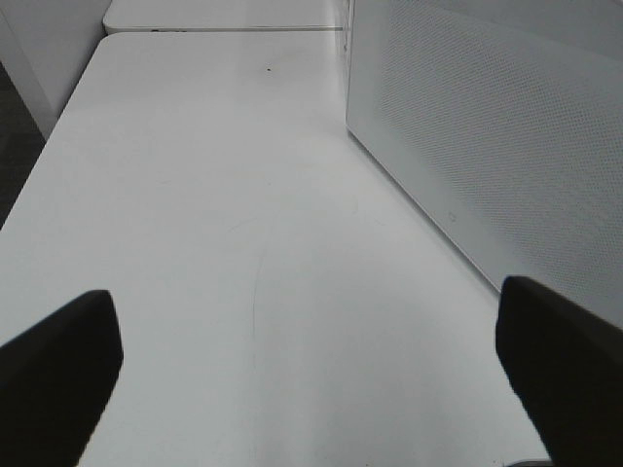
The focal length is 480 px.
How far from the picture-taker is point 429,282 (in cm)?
41.8

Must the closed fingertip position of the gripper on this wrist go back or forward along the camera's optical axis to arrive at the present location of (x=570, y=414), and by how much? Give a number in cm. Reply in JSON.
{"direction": "back", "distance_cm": 2.7}

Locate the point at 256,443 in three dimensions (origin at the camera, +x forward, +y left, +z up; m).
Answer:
(0.333, 0.037, -0.159)

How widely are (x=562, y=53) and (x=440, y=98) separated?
0.115m

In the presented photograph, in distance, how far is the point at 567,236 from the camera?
0.312 m

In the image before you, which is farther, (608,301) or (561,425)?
(608,301)

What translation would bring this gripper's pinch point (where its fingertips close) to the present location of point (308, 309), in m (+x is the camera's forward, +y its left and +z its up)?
(0.280, 0.001, -0.050)

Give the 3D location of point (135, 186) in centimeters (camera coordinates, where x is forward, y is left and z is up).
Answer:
(49.9, 18.0, 2.7)

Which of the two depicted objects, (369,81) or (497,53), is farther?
(369,81)

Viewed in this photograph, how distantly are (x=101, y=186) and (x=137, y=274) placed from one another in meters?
0.127

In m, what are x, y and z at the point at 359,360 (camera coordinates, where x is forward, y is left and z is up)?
(0.372, -0.039, -0.115)

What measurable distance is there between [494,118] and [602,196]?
0.087 m

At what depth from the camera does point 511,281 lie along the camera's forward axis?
116mm

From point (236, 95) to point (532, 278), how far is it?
15.97 inches

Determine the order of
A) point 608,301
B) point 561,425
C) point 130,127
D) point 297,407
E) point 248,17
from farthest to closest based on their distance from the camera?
point 248,17 → point 130,127 → point 297,407 → point 608,301 → point 561,425

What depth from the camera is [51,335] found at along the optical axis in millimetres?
94

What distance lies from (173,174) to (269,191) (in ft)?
0.345

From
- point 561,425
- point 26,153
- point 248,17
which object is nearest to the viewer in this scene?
point 561,425

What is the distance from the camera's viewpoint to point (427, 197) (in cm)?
44.9

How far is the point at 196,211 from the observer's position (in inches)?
18.70

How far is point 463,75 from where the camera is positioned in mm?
343

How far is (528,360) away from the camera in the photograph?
0.109 meters

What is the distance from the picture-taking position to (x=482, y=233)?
392 mm

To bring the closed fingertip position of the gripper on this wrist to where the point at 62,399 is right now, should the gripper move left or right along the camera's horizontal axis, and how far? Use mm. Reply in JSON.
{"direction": "left", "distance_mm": 49}

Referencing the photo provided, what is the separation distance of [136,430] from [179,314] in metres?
0.091

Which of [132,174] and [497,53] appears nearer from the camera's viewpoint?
[497,53]

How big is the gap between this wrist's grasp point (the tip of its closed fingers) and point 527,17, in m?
0.247
